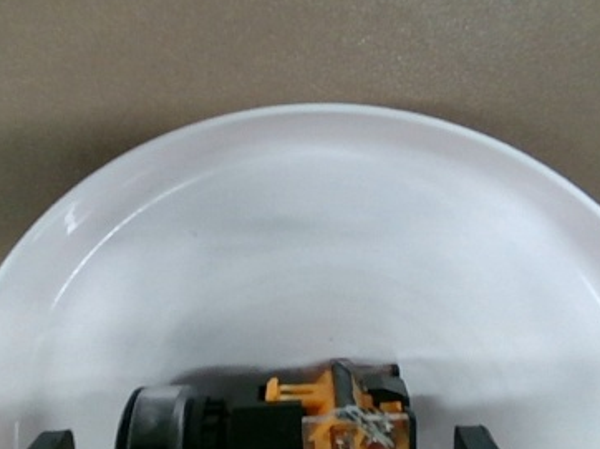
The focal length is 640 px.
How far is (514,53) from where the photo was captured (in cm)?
15.0

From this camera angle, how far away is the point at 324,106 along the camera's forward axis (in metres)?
0.139

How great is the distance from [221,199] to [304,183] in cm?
2.0

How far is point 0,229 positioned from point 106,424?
58 millimetres

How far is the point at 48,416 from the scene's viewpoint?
167 millimetres

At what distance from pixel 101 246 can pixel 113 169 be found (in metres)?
0.023

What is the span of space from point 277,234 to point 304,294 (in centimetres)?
1.7

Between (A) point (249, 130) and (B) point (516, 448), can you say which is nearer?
(A) point (249, 130)

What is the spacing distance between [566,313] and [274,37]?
0.098 meters

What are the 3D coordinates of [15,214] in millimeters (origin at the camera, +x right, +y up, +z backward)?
(-73, 3, -164)

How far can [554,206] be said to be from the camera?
0.145m

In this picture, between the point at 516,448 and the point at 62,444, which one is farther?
the point at 516,448

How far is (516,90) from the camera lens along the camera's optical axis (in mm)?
152

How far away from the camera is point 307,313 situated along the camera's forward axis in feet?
0.529

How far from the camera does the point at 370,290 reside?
15.9cm

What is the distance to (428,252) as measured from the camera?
0.509 feet

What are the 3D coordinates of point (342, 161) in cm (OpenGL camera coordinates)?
(1.0, 1.5, -14.9)

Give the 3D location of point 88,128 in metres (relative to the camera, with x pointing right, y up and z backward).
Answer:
(-0.052, 0.024, -0.159)

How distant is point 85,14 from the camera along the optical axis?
0.502 feet

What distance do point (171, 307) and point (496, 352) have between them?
82mm
